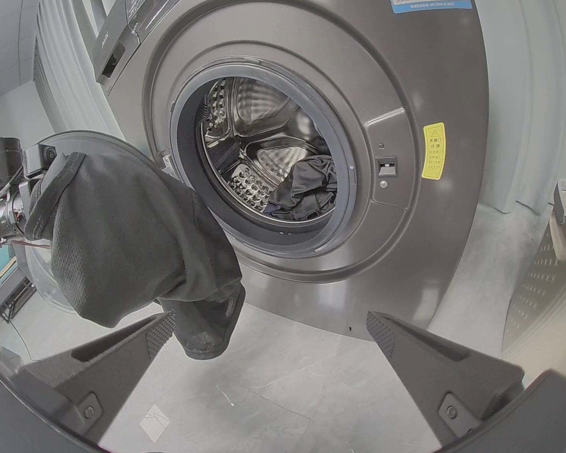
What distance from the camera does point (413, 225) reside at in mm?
218

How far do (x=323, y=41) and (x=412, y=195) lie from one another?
0.579 feet

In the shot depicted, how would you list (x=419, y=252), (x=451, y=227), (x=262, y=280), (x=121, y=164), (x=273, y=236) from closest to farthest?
(x=121, y=164) < (x=451, y=227) < (x=419, y=252) < (x=273, y=236) < (x=262, y=280)

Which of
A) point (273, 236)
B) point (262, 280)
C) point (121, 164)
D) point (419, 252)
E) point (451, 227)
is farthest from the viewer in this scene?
point (262, 280)

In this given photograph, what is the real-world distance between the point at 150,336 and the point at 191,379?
0.632 meters

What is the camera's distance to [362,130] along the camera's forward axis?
0.608 ft

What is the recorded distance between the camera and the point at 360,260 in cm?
29.9

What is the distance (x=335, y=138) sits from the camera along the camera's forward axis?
7.81 inches

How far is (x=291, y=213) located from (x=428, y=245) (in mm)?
278

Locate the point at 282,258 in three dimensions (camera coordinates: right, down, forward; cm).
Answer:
(-0.1, 6.3, 39.4)

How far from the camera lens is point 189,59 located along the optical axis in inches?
7.78

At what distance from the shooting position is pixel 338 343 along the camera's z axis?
1.633ft

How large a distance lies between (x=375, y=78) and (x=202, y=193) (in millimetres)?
356

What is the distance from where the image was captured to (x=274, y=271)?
16.99 inches

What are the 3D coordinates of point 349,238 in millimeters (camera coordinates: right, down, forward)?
(94, 17, 283)

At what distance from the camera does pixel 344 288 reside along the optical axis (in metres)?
0.356

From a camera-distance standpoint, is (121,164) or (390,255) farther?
(390,255)

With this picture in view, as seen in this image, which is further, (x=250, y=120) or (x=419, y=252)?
(x=250, y=120)

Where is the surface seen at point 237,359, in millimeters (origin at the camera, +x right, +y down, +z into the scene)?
(-127, 393, 529)

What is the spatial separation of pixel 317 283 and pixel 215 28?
0.422 meters

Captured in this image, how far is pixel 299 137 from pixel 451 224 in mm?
428

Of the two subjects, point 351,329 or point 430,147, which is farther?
point 351,329

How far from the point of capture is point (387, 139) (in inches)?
7.00
